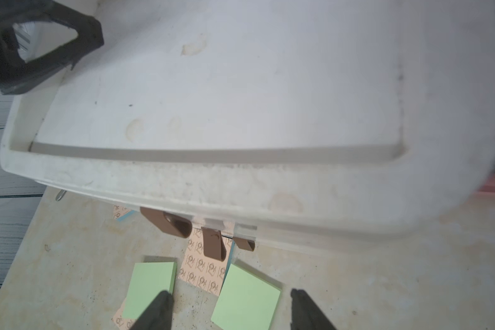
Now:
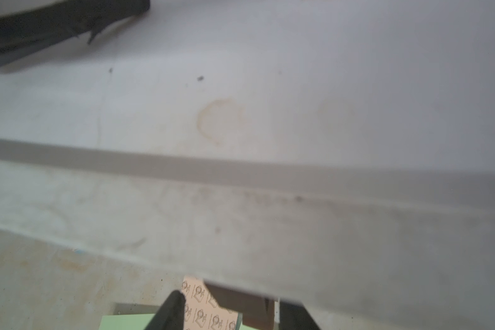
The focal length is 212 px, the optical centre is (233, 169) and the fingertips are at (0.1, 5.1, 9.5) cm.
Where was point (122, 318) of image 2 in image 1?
[148, 264]
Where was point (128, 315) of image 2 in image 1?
[152, 263]
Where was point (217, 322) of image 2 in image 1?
[212, 268]
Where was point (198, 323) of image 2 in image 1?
[199, 268]
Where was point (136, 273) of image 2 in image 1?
[157, 235]
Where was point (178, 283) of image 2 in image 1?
[186, 241]
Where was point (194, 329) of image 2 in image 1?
[196, 273]
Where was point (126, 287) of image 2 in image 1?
[151, 244]
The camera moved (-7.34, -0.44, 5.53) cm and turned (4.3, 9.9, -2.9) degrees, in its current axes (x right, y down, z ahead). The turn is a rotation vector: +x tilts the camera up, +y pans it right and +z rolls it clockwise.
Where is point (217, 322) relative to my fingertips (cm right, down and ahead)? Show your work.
Match in image 1: (212, 268)
Lens distortion: small
Without the rotation = (212, 268) rotated by (-4.3, -9.9, 2.9) degrees = (166, 290)
Parallax in x = 166 - 217 = -51 px
Pixels from centre = 166 - 233 = -67 px
Depth = (focal length * move right - pixels from centre * move ahead) / parallax = (212 * (-7.34) - (-67) * 5.53) / (-51) = (-1556.08 - (-370.51)) / (-51) = -1185.57 / (-51) = 23.2 cm
Right of the camera ~ -1.8 cm
Down from the camera ~ 15.5 cm
Offset = (right, down, depth) - fingertips = (-1.8, 15.5, 23.2) - (0.1, 5.1, 9.5) = (-1.9, 10.4, 13.7) cm
Is that point where the fingertips would close? no
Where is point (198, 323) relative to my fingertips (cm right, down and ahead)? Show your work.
Match in image 1: (199, 268)
Lens distortion: small
Without the rotation = (199, 268) rotated by (-4.3, -9.9, 2.9) degrees = (152, 290)
Parallax in x = 152 - 198 = -46 px
Pixels from centre = 152 - 233 = -81 px
Depth = (focal length * move right - pixels from centre * move ahead) / parallax = (212 * (-7.34) - (-81) * 5.53) / (-46) = (-1556.08 - (-447.93)) / (-46) = -1108.15 / (-46) = 24.1 cm
Right of the camera ~ -3.9 cm
Down from the camera ~ 16.2 cm
Offset = (right, down, depth) - fingertips = (-3.9, 16.2, 24.1) - (0.1, 5.1, 9.5) = (-4.0, 11.1, 14.6) cm
Is that point where the fingertips would close? no
